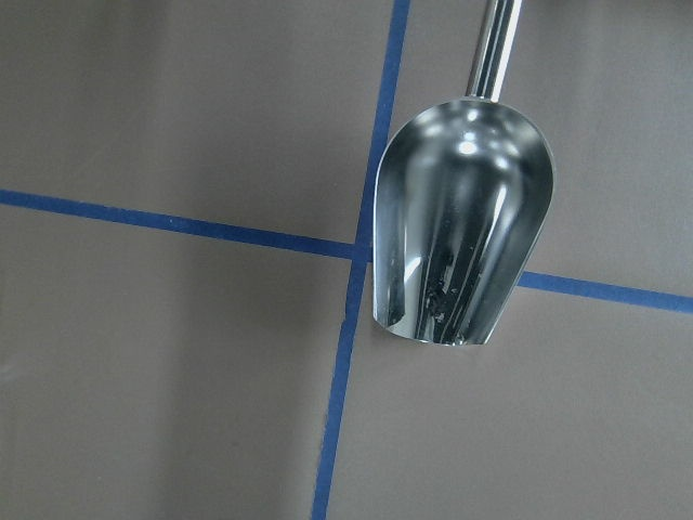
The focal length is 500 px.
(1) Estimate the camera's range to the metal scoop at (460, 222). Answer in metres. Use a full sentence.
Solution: From the viewpoint of this photo, the metal scoop at (460, 222) is 0.288 m away.
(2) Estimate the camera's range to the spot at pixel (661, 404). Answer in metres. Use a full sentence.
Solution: From the viewpoint of this photo, the spot at pixel (661, 404) is 0.316 m away.
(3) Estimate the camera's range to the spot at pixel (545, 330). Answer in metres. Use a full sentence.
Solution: From the viewpoint of this photo, the spot at pixel (545, 330) is 0.319 m away.
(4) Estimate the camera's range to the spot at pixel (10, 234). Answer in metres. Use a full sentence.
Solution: From the viewpoint of this photo, the spot at pixel (10, 234) is 0.339 m away.
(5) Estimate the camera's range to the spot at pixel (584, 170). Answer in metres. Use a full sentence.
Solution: From the viewpoint of this photo, the spot at pixel (584, 170) is 0.312 m away.
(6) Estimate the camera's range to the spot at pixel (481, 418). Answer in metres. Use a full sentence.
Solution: From the viewpoint of this photo, the spot at pixel (481, 418) is 0.324 m away.
